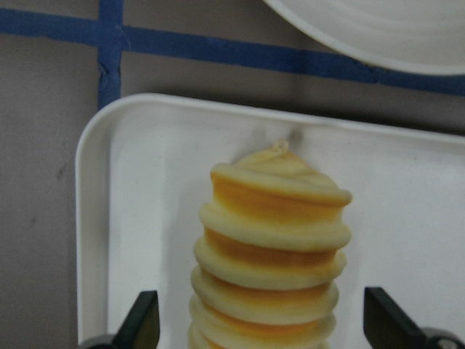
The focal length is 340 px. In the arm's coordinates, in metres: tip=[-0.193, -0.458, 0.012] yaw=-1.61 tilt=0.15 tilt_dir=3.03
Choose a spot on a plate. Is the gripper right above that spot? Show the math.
Plate: at (405, 35)
Spot straight below the gripper: (259, 297)
Offset right in the picture ≈ 0.057 m
Offset up in the picture ≈ 0.114 m
Picture right, in the arm's axes = (cos(yaw), sin(yaw)) = (cos(-1.61), sin(-1.61)) = (-0.039, -0.999)
Picture up, in the arm's axes = (-sin(yaw), cos(yaw)) = (0.999, -0.039)
Move = offset right × picture right + offset up × picture up = 0.057 × (-0.039, -0.999) + 0.114 × (0.999, -0.039) = (0.112, -0.061) m
Target = tip + move = (-0.193, -0.458) + (0.112, -0.061) = (-0.081, -0.519) m
Distance to move = √(0.112² + (-0.061)²) = 0.128 m
Lined up (within 0.02 m)? 0.128 ≥ 0.02, so no
